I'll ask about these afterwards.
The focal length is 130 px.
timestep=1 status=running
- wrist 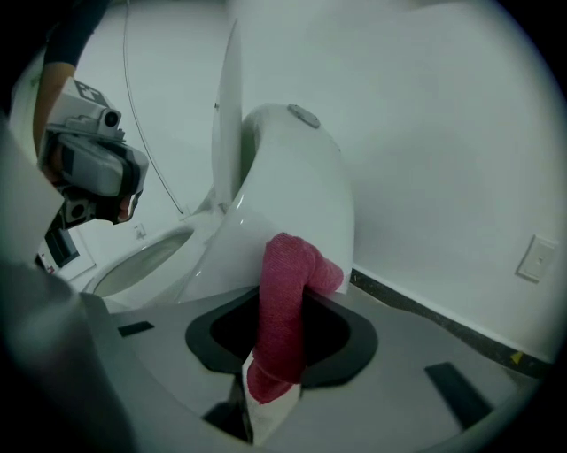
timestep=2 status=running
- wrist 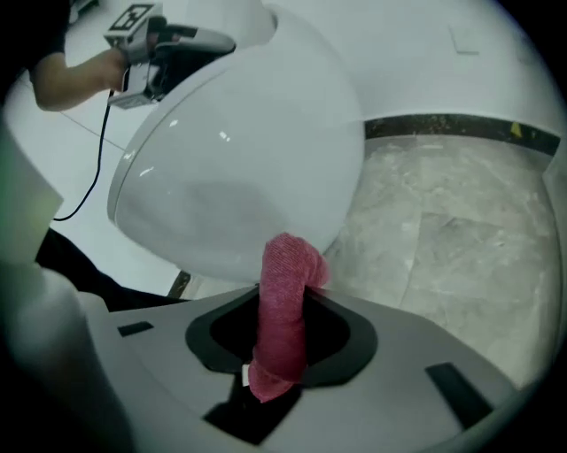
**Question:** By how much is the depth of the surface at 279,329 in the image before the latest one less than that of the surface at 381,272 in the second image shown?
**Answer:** 18.1 cm

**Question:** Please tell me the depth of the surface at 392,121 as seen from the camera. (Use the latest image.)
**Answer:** Approx. 38.2 cm

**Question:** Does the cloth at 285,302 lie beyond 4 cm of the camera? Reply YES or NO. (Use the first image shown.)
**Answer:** YES

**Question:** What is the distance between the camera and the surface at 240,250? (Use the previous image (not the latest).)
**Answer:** Approx. 11.0 cm

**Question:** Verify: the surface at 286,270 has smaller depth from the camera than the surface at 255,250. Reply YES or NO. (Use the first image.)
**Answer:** YES

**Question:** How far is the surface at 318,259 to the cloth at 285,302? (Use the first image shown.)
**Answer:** Approx. 4.1 cm

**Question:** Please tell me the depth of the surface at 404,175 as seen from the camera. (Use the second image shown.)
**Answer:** Approx. 33.2 cm

